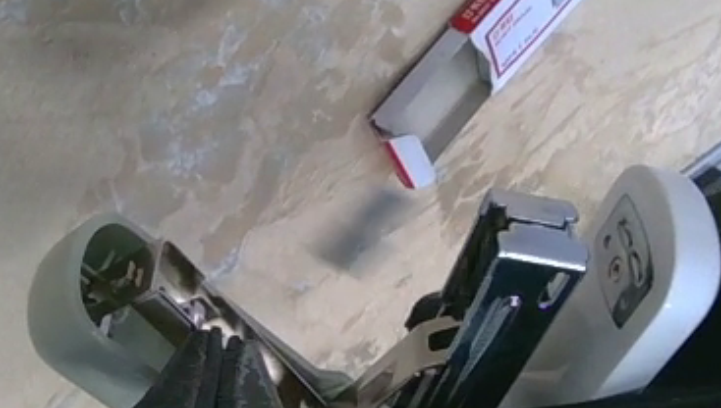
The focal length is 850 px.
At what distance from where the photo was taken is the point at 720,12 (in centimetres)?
46.4

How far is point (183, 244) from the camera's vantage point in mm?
258

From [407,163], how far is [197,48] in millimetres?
102

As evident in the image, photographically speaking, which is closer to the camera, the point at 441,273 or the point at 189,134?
the point at 189,134

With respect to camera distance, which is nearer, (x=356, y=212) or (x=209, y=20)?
(x=209, y=20)

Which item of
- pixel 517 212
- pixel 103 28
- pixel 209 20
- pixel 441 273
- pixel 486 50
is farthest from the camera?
pixel 441 273

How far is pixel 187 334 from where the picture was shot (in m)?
0.140

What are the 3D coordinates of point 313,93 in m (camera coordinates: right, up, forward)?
(-0.015, 0.035, 0.264)

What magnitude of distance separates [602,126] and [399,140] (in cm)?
17.9

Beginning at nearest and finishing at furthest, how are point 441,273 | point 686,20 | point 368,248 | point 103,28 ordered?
1. point 103,28
2. point 368,248
3. point 441,273
4. point 686,20

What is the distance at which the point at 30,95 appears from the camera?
0.192 meters

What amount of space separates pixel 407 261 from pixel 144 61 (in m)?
0.180

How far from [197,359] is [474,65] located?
21.2 centimetres

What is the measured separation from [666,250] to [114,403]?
92 millimetres

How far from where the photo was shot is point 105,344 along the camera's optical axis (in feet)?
0.442

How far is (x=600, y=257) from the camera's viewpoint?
0.148 m

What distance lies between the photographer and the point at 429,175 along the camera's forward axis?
0.309 m

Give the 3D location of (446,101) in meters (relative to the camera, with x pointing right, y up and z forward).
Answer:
(0.030, 0.037, 0.313)

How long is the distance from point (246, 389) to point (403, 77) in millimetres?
197

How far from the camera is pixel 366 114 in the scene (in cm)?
28.9

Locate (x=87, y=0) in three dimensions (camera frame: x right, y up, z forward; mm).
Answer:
(-64, 47, 191)

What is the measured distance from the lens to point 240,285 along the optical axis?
28.8 centimetres

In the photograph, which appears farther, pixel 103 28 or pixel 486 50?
pixel 486 50
